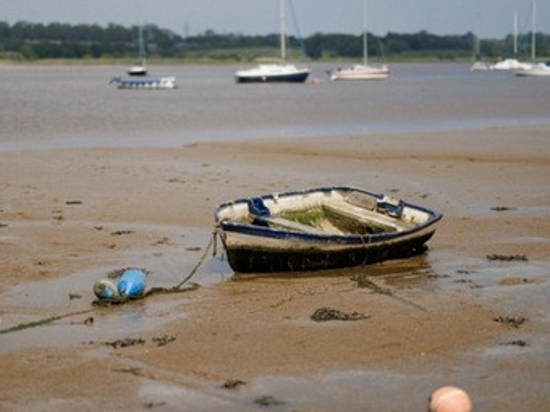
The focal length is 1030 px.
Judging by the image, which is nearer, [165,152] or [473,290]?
[473,290]

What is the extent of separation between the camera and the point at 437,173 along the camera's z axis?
79.4ft

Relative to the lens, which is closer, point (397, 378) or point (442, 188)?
point (397, 378)

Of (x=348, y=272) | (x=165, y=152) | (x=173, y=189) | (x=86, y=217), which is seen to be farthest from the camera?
(x=165, y=152)

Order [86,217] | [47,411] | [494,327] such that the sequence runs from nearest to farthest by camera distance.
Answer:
[47,411] → [494,327] → [86,217]

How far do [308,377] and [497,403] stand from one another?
1.65 meters

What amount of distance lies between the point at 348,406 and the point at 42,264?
21.9 ft

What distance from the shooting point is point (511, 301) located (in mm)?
12112

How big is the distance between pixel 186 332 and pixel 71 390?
209 centimetres

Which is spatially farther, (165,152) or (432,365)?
(165,152)

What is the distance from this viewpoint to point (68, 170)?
81.0 feet

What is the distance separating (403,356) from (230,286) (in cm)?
345

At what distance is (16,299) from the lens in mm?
12033

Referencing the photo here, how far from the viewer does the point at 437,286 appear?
1285 centimetres

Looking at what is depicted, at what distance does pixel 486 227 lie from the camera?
1713 cm

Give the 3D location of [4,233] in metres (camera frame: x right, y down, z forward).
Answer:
(-4.32, 0.44, 16.17)

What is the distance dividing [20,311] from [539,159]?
61.2ft

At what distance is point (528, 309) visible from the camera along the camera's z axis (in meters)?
11.8

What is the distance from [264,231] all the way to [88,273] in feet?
7.89

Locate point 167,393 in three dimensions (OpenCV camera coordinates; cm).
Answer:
(-92, 160, 876)

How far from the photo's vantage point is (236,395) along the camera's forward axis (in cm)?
877

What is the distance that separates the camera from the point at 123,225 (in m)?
17.1

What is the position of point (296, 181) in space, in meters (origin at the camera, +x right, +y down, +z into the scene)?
(0.47, -0.53, 22.57)
